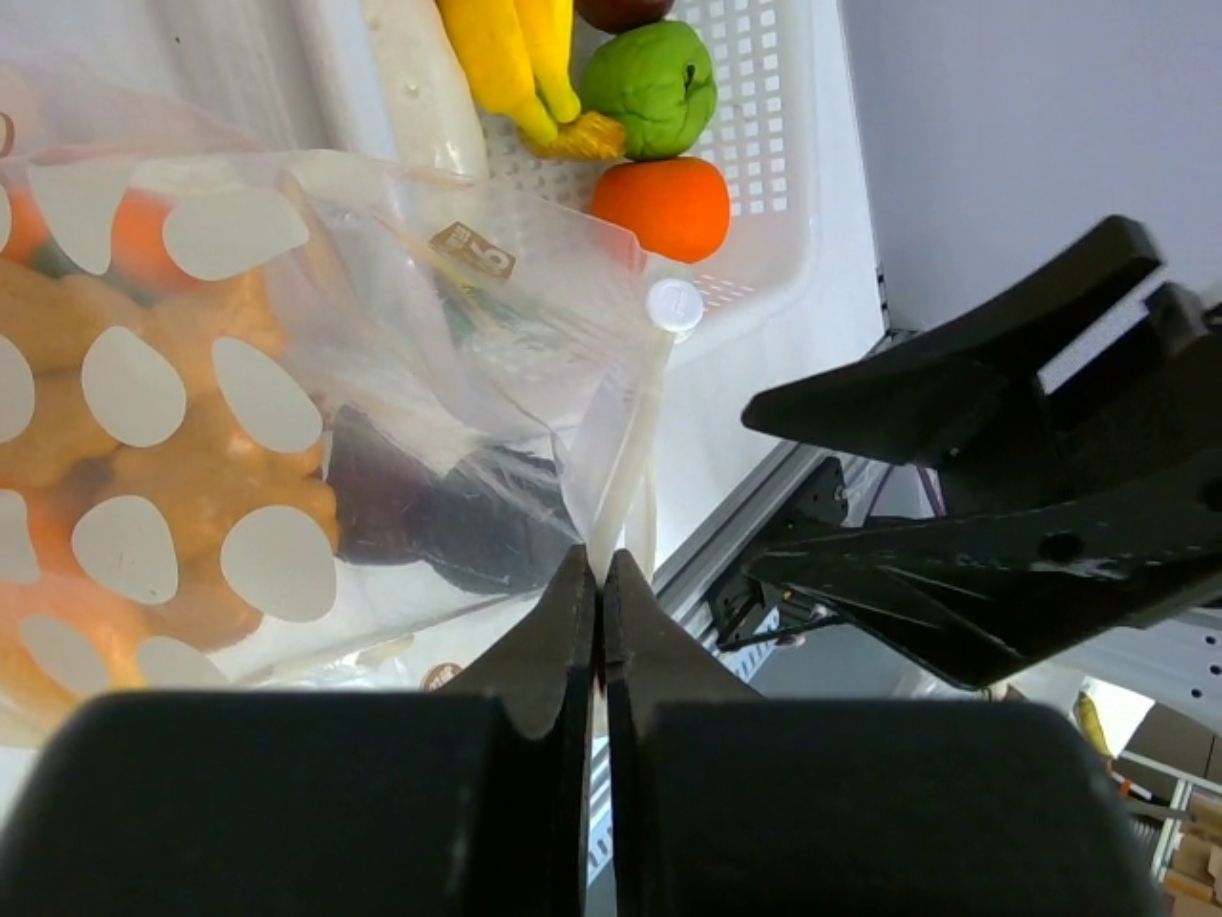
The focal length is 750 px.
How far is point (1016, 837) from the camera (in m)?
0.03
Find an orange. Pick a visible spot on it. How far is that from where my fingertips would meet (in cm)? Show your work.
Where the fingertips would meet: pixel (604, 562), depth ≈ 14.9 cm
Orange: pixel (659, 209), depth ≈ 38.1 cm
Forward = object depth - fingertip depth = 38.1 - 14.9 = 23.2 cm
Right of the fingertips ≈ 2.5 cm
Down from the fingertips ≈ -15.1 cm
Total distance = √(forward² + right² + down²) = √(23.2² + 2.5² + (-15.1)²) = 27.8 cm
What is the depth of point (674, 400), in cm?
51.9
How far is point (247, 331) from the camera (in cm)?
25.2
